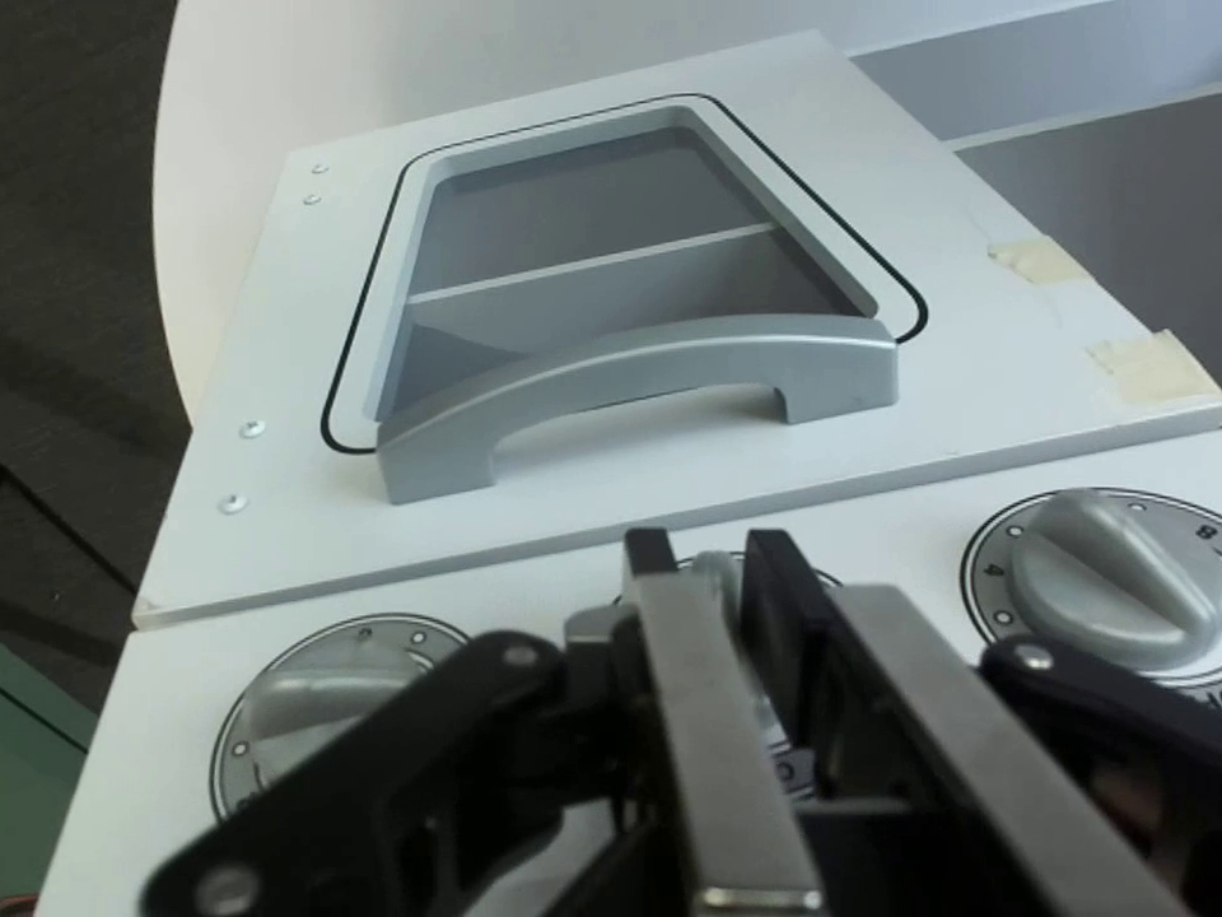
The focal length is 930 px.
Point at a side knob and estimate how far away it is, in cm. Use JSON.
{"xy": [320, 694], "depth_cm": 17.1}
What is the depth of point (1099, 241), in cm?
36.2
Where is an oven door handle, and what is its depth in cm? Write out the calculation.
Position in the image: (635, 371)
Opposite edges: (379, 445), (892, 341)
Apparent span = sqrt((892 - 379)**2 + (445 - 341)**2) = 523 px
Real span ~ 11.9 cm
Depth = focal length * real span / apparent span = 930 * 11.9 / 523 = 21.2 cm
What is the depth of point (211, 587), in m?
0.217
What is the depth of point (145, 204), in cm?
122.0
